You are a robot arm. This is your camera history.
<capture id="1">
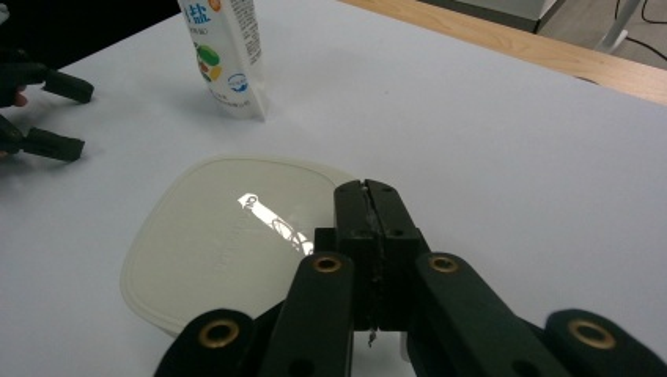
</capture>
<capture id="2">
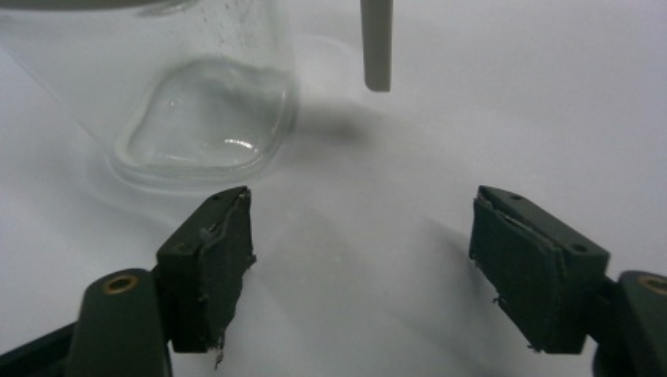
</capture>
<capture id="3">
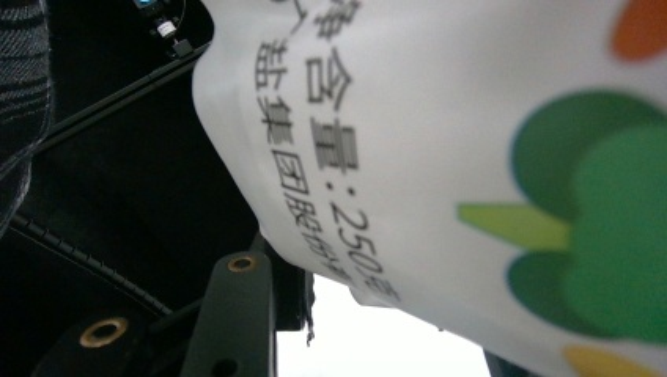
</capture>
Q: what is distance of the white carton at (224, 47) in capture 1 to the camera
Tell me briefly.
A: I'd estimate 0.280 meters.
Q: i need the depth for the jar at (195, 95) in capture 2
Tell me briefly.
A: The depth is 0.156 meters.
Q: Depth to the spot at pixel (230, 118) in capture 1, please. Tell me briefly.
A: About 0.342 meters from the camera.
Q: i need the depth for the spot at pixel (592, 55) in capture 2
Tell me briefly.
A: About 0.159 meters from the camera.
